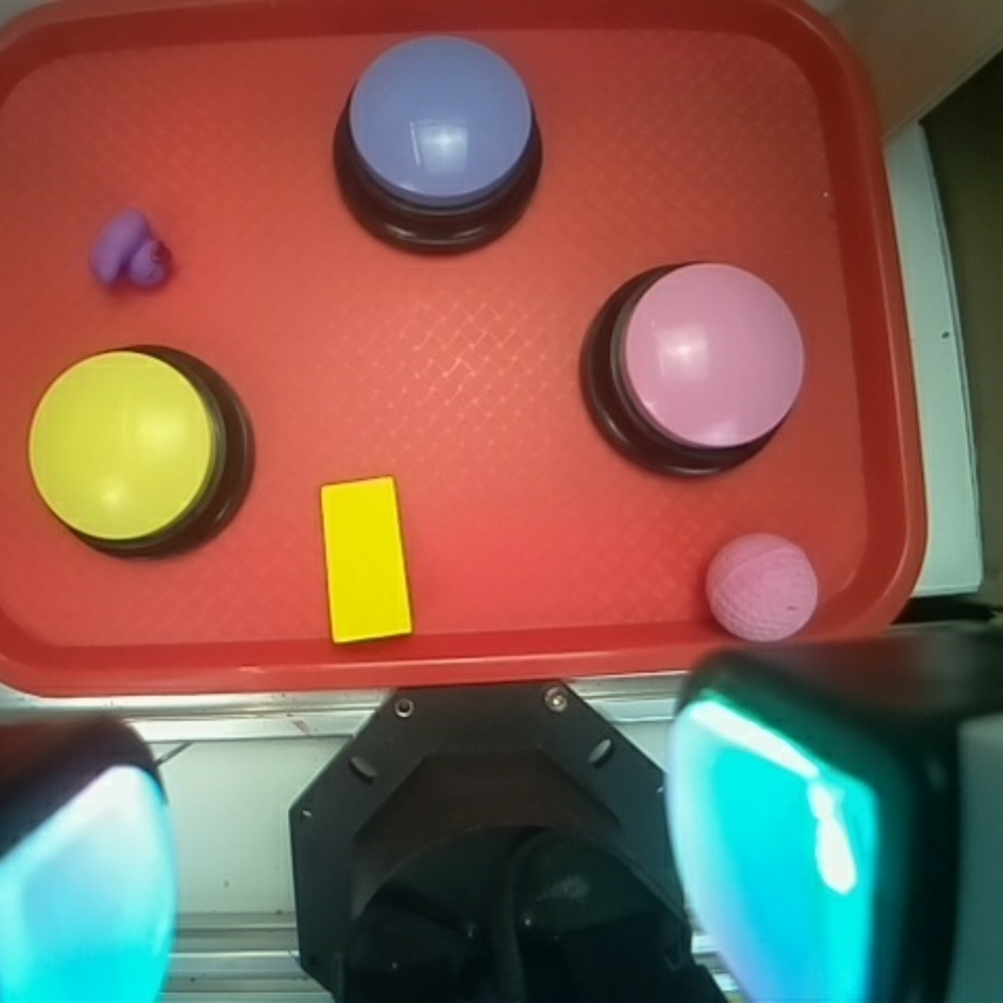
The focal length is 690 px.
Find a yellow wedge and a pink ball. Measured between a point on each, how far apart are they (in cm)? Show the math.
Yellow wedge: pixel (364, 556), depth: about 26.2 cm
Pink ball: pixel (759, 588), depth: about 24.8 cm
Offset in the image plane: about 14.5 cm
Depth offset = 26.2 - 24.8 = 1.4 cm
Straight-line distance = sqrt(offset in the image plane^2 + depth offset^2) = sqrt(14.5^2 + 1.4^2) = 14.6 cm
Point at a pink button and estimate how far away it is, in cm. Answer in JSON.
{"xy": [705, 360], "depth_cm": 24.9}
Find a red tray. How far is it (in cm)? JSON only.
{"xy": [425, 272], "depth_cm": 28.2}
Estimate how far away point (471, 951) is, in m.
0.193
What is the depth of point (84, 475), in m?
0.243
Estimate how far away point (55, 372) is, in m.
0.277
